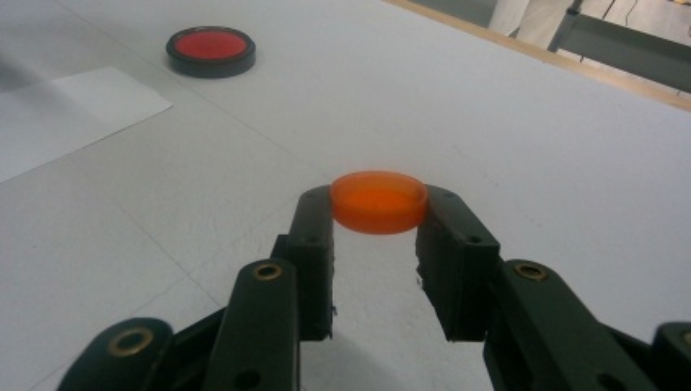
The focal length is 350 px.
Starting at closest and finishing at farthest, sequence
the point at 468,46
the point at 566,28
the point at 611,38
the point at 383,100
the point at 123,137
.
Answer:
1. the point at 123,137
2. the point at 383,100
3. the point at 468,46
4. the point at 611,38
5. the point at 566,28

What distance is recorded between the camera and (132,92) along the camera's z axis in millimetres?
247

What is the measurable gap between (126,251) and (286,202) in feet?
0.255

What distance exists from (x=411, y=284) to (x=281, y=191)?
86 mm

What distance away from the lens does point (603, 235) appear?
0.199m

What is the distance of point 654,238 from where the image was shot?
0.658 feet

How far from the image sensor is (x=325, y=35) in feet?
1.151

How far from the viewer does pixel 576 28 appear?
4.248ft

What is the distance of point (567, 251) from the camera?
0.188 m

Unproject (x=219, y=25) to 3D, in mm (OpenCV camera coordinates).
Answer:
(-120, -165, 339)

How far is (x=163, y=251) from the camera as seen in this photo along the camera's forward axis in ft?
0.534

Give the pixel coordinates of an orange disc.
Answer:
(378,201)

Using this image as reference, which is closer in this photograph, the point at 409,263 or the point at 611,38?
the point at 409,263

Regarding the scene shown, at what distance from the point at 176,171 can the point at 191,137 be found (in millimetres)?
32

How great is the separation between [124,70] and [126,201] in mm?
140

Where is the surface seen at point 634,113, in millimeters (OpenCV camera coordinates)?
(253, -72, 305)

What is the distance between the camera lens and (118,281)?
150mm

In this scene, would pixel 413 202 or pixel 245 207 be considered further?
pixel 245 207
